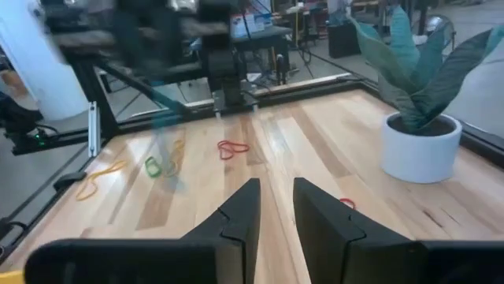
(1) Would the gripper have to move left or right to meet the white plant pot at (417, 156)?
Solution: Right, as far as I can tell.
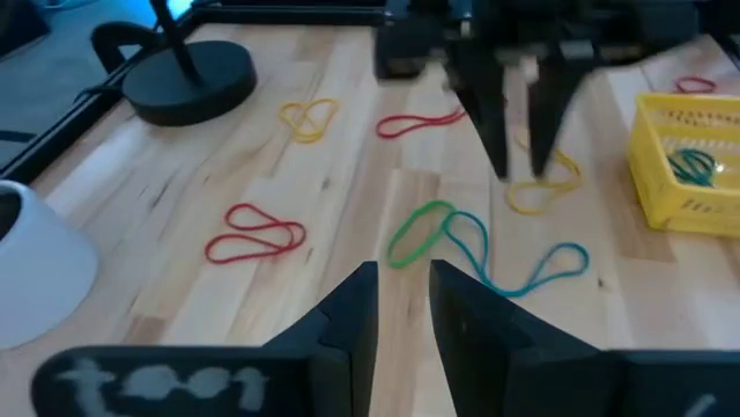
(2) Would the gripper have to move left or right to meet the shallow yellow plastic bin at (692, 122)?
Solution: Right, as far as I can tell.
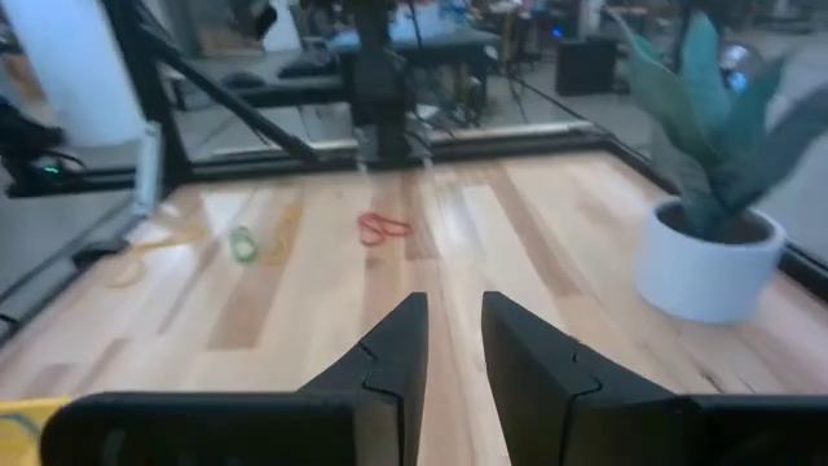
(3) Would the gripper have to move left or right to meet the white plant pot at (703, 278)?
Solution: Right, as far as I can tell.
